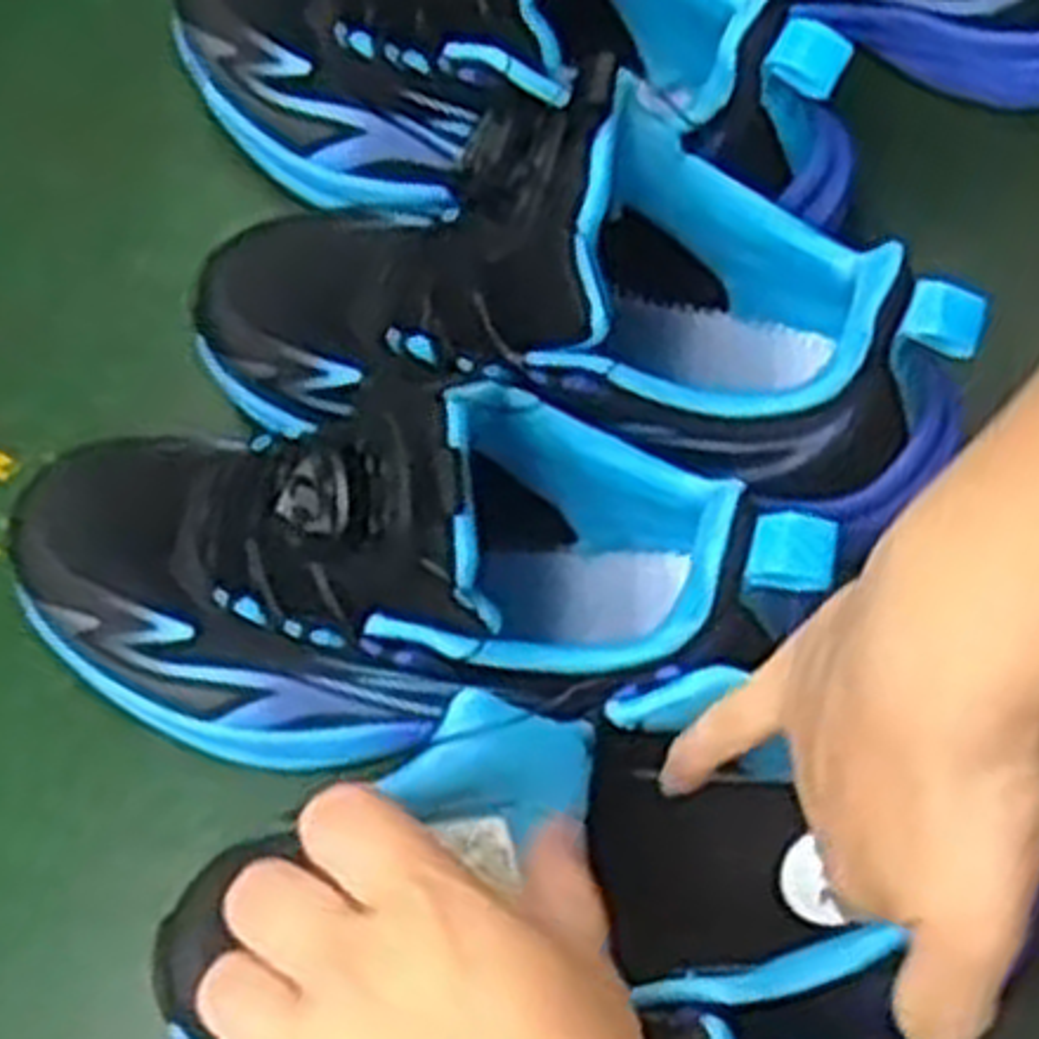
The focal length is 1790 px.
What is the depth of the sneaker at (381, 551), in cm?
47.0
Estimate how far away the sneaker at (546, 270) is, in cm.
49.0
